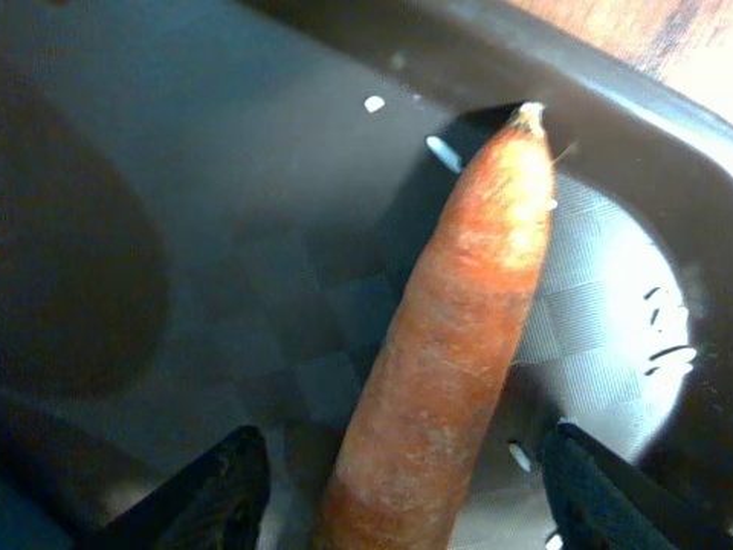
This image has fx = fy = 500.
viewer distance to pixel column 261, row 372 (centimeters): 10.0
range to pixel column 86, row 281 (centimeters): 10.1
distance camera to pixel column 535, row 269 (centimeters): 7.0
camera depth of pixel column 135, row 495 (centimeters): 11.6
